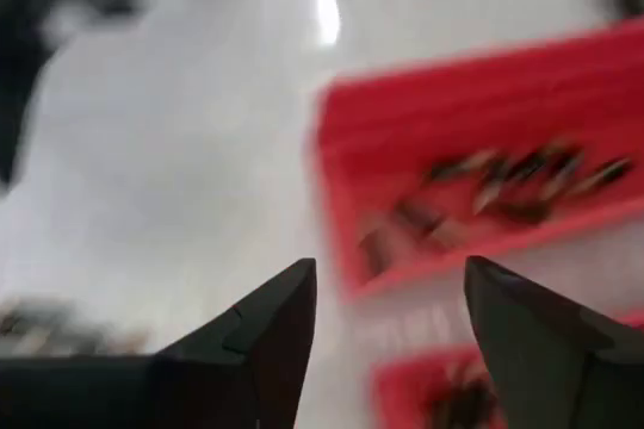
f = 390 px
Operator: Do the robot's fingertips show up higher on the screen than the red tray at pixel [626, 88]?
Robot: No.
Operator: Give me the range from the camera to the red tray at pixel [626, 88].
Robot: 25.1 centimeters from the camera.
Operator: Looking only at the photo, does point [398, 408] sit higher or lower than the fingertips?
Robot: Point [398, 408] is lower in the photo.
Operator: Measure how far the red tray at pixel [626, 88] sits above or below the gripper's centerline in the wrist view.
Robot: Should be 4.3 centimeters up.
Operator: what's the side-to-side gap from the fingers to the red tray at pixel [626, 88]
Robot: 16.9 centimeters to the right, approximately.
